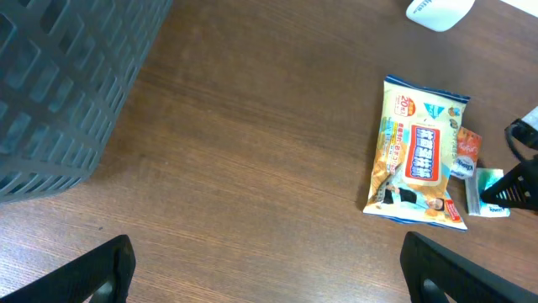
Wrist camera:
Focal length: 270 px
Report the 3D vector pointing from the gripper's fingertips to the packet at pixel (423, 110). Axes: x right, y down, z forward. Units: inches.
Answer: [9.2, -3.8, 12.4]
